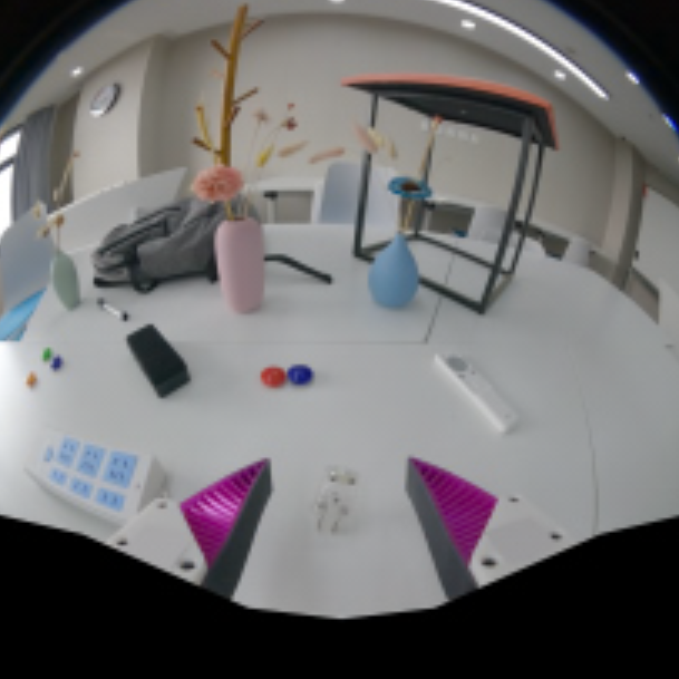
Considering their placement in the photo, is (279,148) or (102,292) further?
(279,148)

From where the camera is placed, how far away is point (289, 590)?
0.531 ft

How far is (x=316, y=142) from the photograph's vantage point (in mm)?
2084

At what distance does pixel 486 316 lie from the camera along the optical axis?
0.55 meters

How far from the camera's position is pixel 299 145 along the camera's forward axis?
0.38 meters

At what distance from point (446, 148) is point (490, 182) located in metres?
0.57

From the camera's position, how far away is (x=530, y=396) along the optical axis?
361 mm

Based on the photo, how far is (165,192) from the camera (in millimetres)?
1192

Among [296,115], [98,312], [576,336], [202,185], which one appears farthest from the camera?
[296,115]

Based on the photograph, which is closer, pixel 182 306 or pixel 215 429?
pixel 215 429

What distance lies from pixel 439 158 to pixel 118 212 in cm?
255.0

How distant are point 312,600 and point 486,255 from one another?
100.1 centimetres

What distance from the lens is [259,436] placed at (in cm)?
28.8

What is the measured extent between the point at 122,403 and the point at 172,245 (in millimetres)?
352

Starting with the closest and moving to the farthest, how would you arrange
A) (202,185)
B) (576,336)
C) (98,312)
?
1. (202,185)
2. (98,312)
3. (576,336)

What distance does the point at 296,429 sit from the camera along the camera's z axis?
29.9 cm

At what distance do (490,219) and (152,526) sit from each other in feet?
7.82

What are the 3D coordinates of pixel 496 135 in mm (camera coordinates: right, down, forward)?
(1511, -2014, 1974)

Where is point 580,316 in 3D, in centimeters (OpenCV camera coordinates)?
(69.8, -7.9, 62.7)

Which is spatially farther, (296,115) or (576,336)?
(296,115)

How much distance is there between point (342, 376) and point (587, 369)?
499 millimetres

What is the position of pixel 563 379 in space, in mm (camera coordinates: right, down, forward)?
(393, 65, 397)

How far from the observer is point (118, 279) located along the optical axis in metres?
0.52
